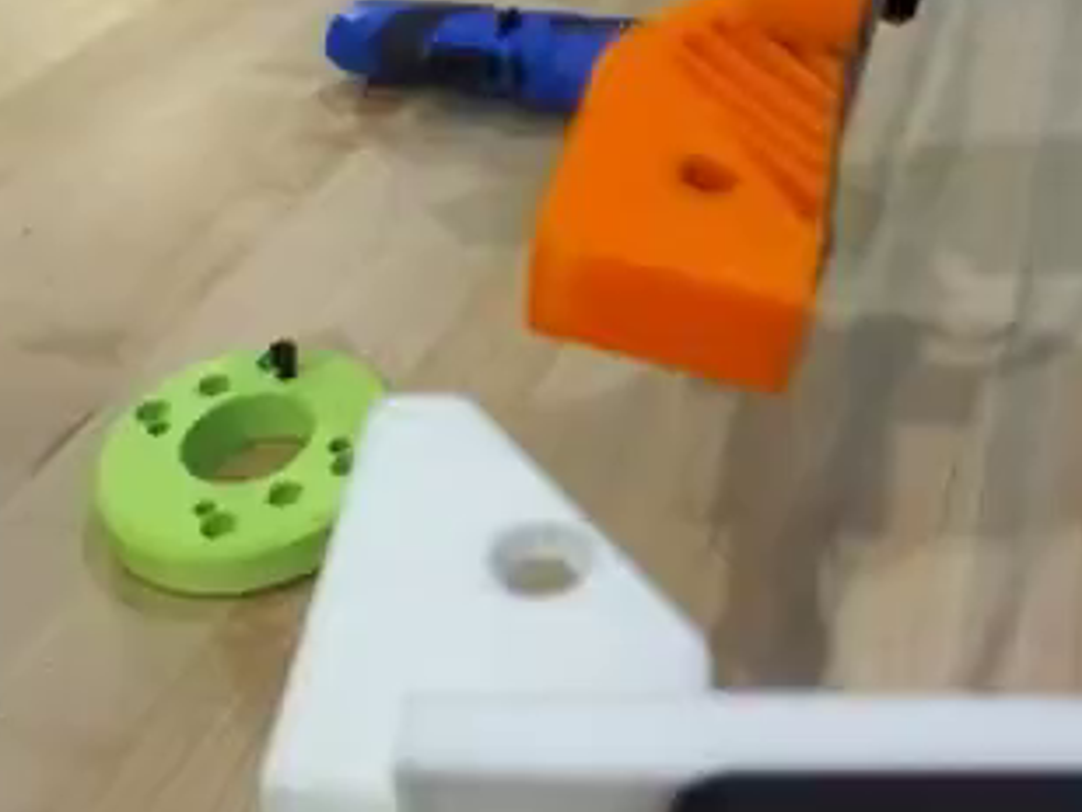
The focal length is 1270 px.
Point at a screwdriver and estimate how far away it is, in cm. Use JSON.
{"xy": [477, 40], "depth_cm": 56.3}
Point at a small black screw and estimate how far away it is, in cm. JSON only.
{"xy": [274, 355], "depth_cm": 39.7}
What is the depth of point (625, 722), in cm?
10.1
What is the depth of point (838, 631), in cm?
34.3
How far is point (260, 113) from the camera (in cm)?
57.9
